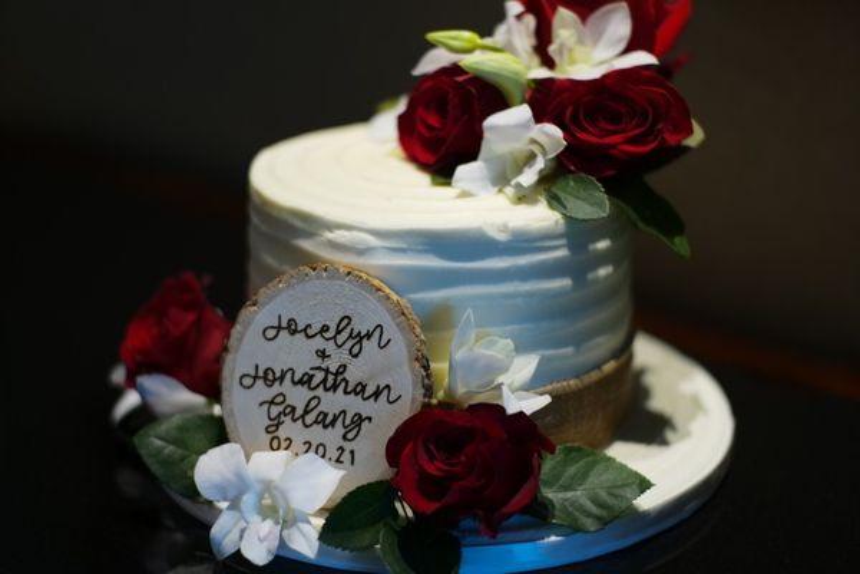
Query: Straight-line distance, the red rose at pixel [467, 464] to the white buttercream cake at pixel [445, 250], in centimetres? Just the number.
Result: 8.6
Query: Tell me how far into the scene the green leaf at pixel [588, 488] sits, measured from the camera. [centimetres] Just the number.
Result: 72.7
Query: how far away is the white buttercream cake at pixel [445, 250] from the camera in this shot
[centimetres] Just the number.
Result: 72.8
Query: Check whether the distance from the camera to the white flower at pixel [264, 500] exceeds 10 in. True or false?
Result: true
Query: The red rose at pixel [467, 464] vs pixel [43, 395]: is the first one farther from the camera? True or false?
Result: false
